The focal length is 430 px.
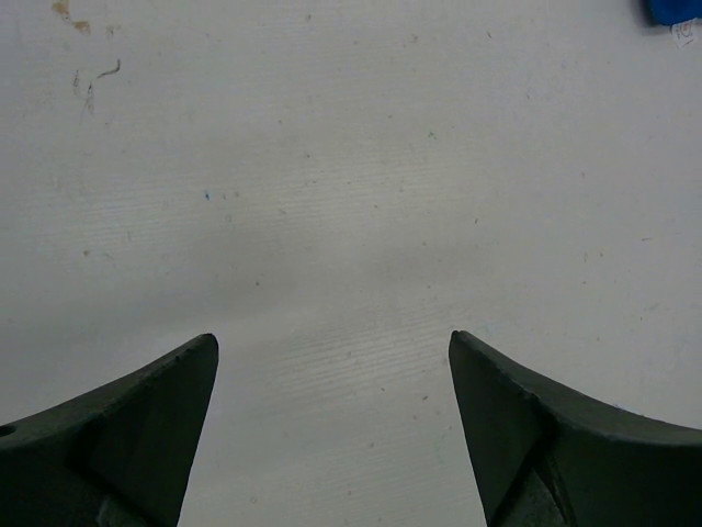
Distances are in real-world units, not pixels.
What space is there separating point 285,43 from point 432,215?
15.1cm

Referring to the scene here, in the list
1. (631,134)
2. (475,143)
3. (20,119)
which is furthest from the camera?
(631,134)

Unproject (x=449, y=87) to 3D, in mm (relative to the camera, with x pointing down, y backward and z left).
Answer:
(-129, -305, -65)

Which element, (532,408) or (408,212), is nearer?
(532,408)

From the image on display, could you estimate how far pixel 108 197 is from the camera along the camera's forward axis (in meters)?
0.253

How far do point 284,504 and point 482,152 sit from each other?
283 millimetres

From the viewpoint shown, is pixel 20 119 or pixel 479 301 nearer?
pixel 20 119

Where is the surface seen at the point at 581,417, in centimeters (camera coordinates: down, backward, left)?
(2.7, -7.5, -4.0)

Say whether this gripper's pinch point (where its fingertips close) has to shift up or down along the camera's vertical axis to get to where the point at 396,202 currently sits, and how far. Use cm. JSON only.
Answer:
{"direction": "up", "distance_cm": 6.9}

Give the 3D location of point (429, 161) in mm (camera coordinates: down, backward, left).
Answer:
(-74, -303, -51)

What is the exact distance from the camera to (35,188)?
244 mm

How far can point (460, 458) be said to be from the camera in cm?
31.8

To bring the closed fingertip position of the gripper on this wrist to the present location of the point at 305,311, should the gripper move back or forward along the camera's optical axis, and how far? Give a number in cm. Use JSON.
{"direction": "forward", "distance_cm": 13.7}

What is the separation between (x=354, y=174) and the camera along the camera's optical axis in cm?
29.0

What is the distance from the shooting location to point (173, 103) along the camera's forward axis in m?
0.260

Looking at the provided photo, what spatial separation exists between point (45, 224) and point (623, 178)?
1.356ft

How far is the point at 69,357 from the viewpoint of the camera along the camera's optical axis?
9.88 inches

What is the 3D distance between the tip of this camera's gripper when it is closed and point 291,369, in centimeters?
14.7

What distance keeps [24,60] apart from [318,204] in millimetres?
185

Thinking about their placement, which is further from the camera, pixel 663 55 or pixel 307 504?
pixel 663 55

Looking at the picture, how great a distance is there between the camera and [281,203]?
27.8 cm

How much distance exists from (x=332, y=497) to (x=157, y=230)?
0.213 meters

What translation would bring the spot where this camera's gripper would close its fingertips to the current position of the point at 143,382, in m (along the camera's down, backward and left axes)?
(0.002, 0.051, 0.041)

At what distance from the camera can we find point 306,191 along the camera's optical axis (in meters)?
0.282

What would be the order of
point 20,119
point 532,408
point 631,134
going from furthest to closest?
1. point 631,134
2. point 20,119
3. point 532,408

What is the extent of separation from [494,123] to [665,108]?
0.537 ft

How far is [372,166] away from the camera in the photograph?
0.960ft
